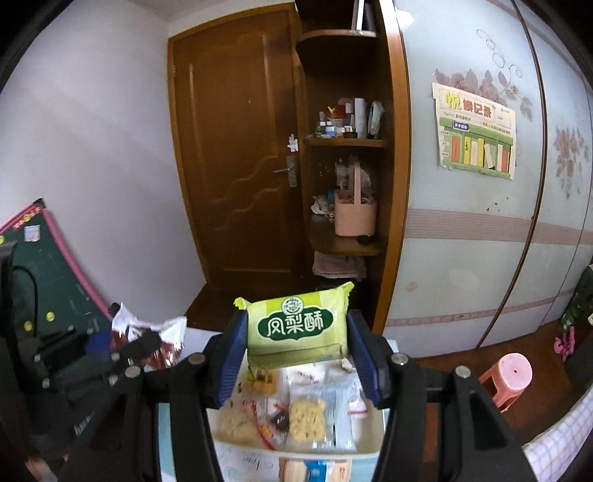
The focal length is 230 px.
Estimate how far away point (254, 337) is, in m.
0.108
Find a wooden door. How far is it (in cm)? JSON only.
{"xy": [237, 148], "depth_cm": 125.5}
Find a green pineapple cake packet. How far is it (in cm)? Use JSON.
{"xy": [298, 326], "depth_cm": 10.8}
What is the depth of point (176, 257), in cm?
140.4
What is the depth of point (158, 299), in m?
1.198
